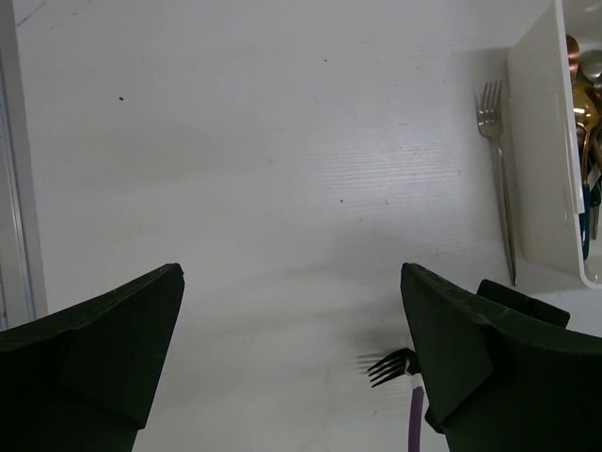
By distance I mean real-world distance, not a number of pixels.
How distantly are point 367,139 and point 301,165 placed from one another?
7.7 cm

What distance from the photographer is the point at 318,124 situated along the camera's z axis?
0.398 meters

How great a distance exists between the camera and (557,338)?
0.234 feet

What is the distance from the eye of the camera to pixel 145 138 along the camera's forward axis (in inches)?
15.25

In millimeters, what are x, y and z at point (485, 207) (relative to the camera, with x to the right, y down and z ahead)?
(203, -26, 408)

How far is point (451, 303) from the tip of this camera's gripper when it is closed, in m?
0.069

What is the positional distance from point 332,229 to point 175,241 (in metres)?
0.167

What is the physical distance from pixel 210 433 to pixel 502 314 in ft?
1.261

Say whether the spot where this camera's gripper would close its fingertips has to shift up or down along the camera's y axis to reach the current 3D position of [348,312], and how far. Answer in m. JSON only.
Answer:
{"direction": "down", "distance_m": 0.071}

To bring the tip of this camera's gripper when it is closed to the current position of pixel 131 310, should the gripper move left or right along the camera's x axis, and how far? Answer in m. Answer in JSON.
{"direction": "left", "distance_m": 0.044}

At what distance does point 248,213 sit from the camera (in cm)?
39.2

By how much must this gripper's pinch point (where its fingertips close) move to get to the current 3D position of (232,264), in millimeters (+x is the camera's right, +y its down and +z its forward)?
(-69, 19, 241)

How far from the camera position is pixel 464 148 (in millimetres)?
407

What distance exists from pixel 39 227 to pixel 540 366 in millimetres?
450

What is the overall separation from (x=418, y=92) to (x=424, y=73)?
23 mm

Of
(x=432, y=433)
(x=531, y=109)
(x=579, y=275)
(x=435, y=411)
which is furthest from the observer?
(x=432, y=433)

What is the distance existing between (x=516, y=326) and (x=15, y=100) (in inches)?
19.56

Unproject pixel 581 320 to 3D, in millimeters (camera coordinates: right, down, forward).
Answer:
(316, 101, 413)

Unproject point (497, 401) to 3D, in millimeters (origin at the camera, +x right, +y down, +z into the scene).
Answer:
(40, 35, 74)

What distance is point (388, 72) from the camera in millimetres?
403

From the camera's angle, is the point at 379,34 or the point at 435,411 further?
the point at 379,34

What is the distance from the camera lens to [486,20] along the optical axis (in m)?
0.411

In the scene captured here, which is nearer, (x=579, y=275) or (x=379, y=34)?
(x=579, y=275)

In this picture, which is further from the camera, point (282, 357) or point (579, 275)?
point (282, 357)

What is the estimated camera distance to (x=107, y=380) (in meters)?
0.093

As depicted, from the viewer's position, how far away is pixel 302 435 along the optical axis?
15.44 inches

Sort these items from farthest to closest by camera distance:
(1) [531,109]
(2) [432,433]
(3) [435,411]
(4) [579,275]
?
(2) [432,433] → (1) [531,109] → (4) [579,275] → (3) [435,411]
